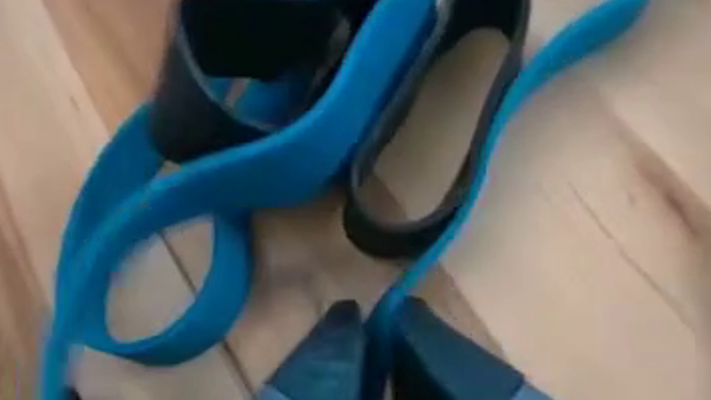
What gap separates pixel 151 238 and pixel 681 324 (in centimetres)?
9.9

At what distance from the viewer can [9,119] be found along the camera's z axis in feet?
0.491

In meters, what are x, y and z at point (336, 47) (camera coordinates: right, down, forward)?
(-0.004, -0.028, 0.122)

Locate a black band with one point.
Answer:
[440,117]

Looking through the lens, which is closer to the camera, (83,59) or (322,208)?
(322,208)

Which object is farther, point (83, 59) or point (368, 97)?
point (83, 59)

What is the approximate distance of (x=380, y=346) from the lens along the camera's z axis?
10.7 centimetres

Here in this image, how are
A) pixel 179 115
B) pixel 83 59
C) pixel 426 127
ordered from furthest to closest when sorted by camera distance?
pixel 83 59 → pixel 426 127 → pixel 179 115

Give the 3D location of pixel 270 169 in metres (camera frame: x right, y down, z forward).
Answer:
(-0.014, -0.005, 0.106)

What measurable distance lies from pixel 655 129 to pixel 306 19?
0.067m

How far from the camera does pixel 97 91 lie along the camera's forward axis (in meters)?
0.148

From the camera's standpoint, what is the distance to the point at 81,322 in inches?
4.74

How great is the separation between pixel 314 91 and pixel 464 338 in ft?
0.189

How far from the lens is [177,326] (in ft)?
0.377

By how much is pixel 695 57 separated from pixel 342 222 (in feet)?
0.244

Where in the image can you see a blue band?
(272, 177)

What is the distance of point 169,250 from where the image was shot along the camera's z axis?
0.427 ft

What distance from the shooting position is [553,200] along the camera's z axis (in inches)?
4.78

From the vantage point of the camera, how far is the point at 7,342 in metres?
0.129
